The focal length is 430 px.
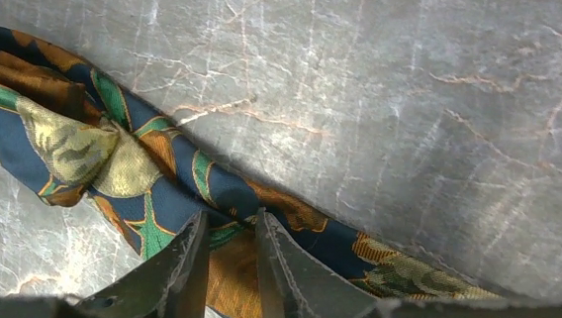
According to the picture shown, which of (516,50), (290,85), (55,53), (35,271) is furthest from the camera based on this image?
(35,271)

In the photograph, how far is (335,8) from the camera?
139mm

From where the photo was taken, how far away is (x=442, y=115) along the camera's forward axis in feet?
0.43

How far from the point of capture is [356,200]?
143 mm

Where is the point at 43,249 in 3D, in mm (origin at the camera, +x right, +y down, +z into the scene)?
(-116, 44, 195)

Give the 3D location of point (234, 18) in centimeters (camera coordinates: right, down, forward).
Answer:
(-1.7, -4.9, 15.1)

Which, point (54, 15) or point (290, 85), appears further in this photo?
point (54, 15)

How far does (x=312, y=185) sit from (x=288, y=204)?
10 mm

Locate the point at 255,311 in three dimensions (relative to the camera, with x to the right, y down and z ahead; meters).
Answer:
(-0.009, 0.053, 0.148)

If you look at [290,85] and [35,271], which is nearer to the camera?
[290,85]

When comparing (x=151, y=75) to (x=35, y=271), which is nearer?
(x=151, y=75)

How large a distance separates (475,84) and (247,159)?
0.246ft

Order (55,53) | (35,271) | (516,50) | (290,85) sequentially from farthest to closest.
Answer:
(35,271), (55,53), (290,85), (516,50)

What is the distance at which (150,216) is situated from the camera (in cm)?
15.5

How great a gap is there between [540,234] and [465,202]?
0.81 inches

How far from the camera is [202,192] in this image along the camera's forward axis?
15.2 centimetres

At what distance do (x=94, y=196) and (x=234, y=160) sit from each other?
0.06 m

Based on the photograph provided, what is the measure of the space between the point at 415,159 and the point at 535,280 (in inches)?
1.86

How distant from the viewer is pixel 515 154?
12.7 centimetres

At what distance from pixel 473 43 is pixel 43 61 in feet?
0.51

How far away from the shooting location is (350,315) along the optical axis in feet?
0.23

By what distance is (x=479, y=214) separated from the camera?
5.16 inches

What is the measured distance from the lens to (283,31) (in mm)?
146
